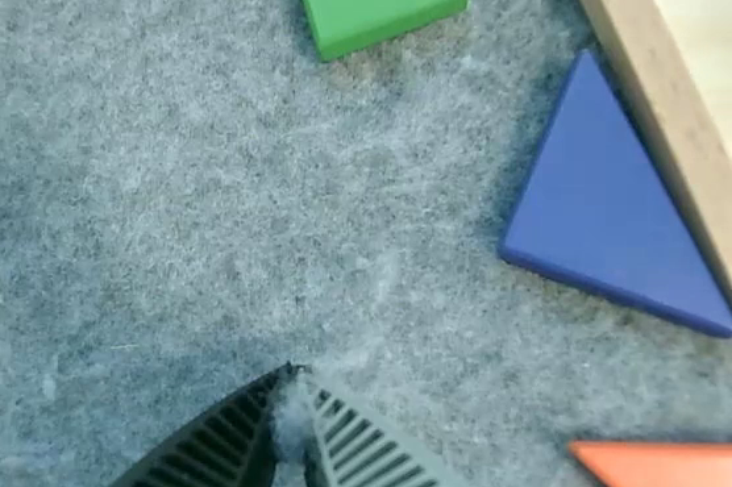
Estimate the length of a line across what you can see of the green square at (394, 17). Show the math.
True size ~ 3.1 cm
Edges: (307, 17), (445, 17)
Size in pixels = 445 - 307 = 138 px
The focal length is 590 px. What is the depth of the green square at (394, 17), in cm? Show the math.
Depth = focal length * true size / size in pixels = 590 * 3.1 / 138 = 13.3 cm
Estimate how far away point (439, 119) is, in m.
0.135
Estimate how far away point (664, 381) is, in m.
0.121
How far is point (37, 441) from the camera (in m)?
0.144
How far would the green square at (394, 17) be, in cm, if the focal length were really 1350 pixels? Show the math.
Depth = focal length * true size / size in pixels = 1350 * 3.1 / 138 = 30.3 cm
